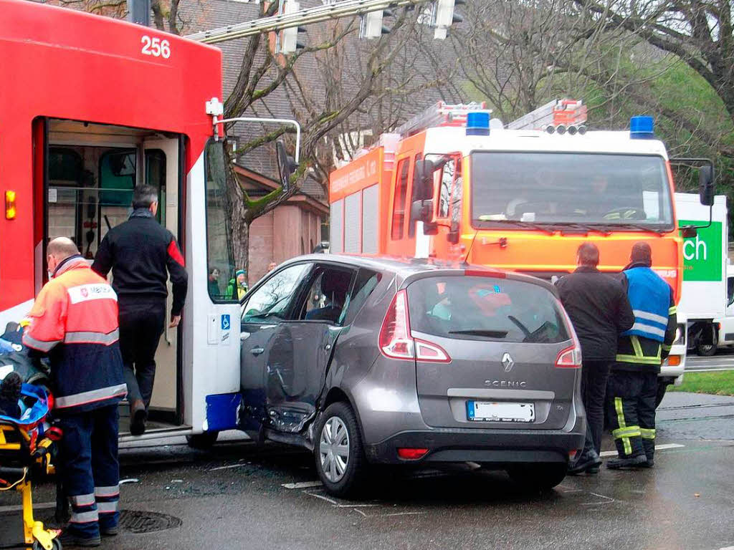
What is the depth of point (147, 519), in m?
6.807
